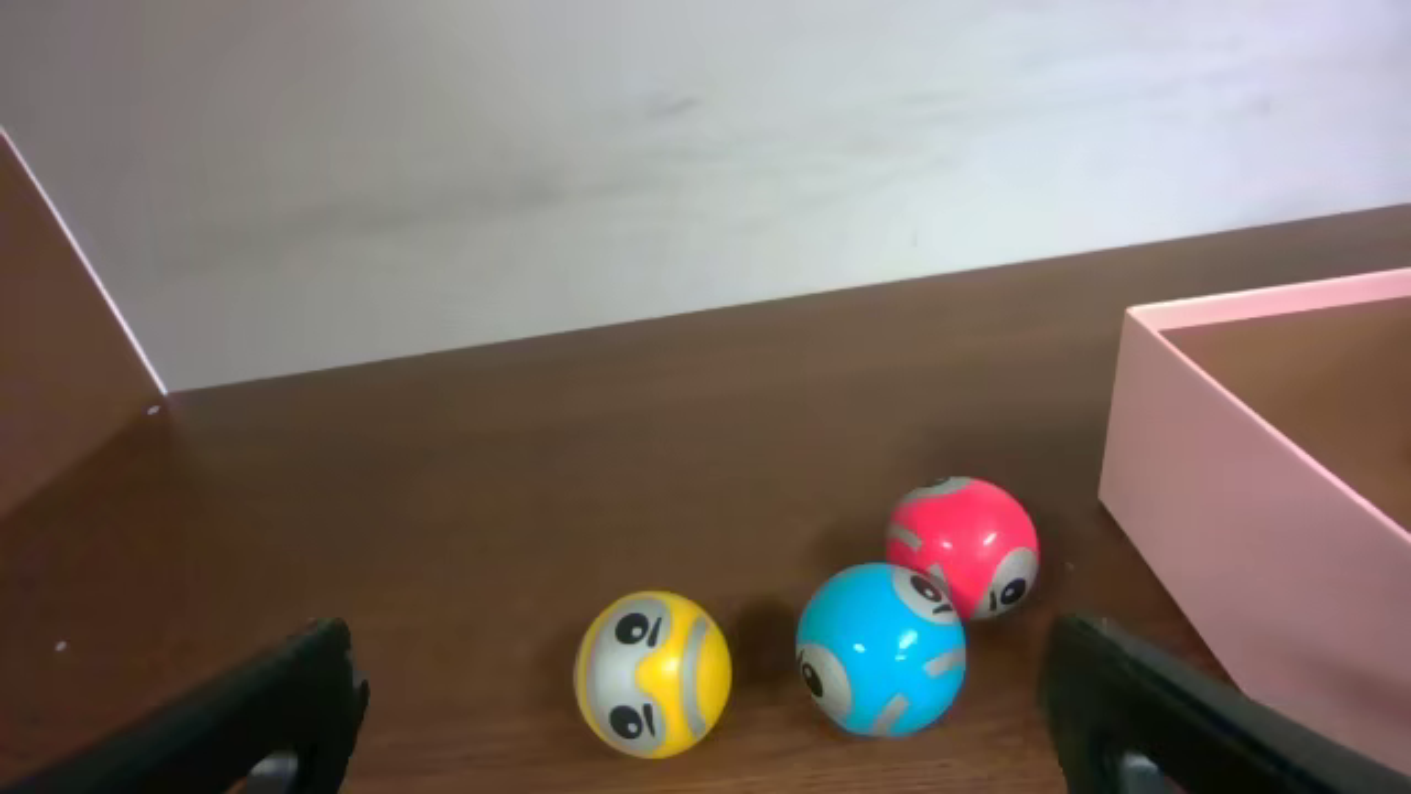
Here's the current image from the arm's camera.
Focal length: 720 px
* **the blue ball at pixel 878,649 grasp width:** 0.056 m.
